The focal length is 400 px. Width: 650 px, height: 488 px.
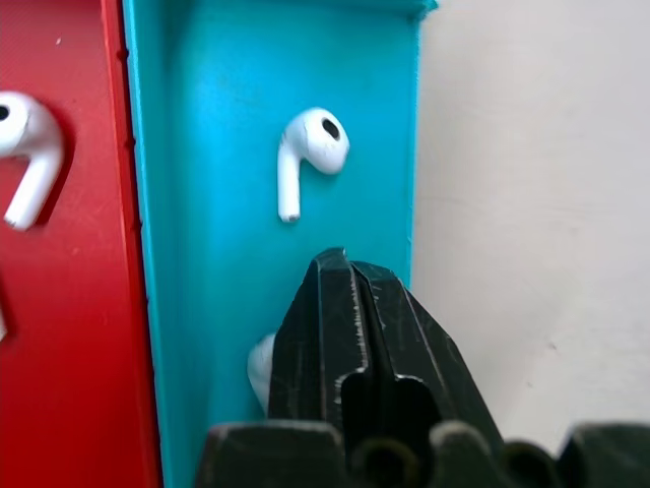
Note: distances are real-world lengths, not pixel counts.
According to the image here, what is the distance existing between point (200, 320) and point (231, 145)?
44 millimetres

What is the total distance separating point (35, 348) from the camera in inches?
3.93

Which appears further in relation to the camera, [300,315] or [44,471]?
[44,471]

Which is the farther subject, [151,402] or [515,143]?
[515,143]

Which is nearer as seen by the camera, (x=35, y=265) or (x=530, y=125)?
(x=35, y=265)

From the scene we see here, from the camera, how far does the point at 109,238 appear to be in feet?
0.32

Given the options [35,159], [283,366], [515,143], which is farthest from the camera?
[515,143]

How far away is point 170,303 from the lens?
0.09 metres

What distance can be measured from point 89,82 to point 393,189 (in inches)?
3.09

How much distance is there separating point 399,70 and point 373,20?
1.4cm

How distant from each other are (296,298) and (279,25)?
0.07m

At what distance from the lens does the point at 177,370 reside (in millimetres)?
94

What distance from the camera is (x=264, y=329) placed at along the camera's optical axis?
4.10 inches

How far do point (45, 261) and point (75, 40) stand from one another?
52mm

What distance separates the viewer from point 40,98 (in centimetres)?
8.9

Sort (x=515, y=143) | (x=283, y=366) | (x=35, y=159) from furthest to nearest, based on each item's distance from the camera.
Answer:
(x=515, y=143)
(x=35, y=159)
(x=283, y=366)

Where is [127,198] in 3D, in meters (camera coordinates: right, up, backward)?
(-0.039, 0.009, -0.080)

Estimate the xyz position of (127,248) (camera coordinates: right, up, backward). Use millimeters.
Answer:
(-40, -1, -83)

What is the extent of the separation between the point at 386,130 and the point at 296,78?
2.8 cm

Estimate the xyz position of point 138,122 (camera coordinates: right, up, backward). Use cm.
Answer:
(-3.3, 2.2, -7.3)

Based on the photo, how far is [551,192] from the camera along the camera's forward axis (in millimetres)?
142

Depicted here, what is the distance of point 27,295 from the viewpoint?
98 millimetres

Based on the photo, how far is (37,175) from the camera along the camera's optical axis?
8.9 cm
